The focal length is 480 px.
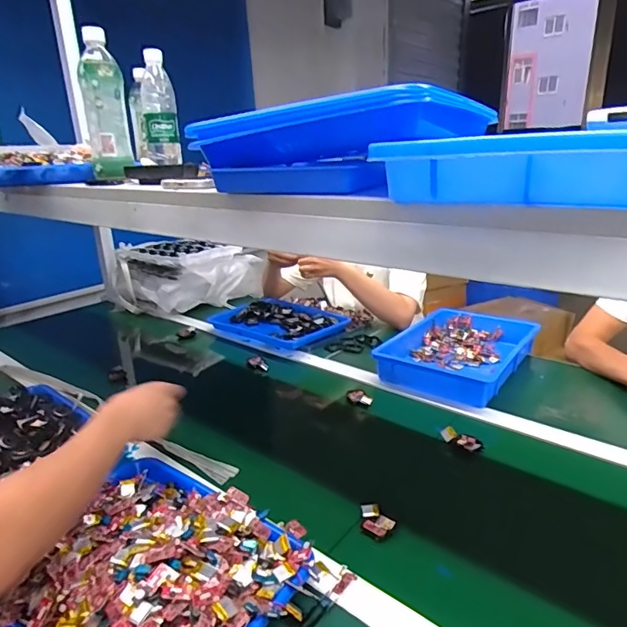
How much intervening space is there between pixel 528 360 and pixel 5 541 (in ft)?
3.20

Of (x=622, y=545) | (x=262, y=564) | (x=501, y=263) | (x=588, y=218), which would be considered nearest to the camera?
(x=588, y=218)

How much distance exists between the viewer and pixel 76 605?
1.481 ft

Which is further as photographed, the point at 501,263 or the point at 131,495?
the point at 131,495

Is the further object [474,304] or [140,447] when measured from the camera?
[474,304]

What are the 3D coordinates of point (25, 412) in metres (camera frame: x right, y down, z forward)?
(-0.487, 0.167, 0.802)

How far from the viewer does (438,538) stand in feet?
4.26

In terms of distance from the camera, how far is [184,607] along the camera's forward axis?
43.9cm

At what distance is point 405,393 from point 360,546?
39.8 cm

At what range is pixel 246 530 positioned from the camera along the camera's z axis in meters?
0.55

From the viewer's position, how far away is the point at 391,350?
3.300ft

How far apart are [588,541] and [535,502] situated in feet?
0.43

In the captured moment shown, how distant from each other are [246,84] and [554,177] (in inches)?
85.17

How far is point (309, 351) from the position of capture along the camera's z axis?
1091mm

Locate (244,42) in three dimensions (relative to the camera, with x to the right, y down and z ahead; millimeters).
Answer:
(-296, -1162, 2041)

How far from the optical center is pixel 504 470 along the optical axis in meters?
1.25

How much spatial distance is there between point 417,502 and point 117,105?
1236 millimetres

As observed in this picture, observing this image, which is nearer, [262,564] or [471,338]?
[262,564]

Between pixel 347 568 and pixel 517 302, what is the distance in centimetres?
229.3

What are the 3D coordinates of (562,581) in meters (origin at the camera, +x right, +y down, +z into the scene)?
(0.572, 0.617, 1.092)

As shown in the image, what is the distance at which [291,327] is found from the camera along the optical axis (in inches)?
46.01

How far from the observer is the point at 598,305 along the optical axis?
1.02 meters

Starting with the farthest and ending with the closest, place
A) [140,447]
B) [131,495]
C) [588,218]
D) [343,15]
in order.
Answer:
[343,15], [140,447], [131,495], [588,218]
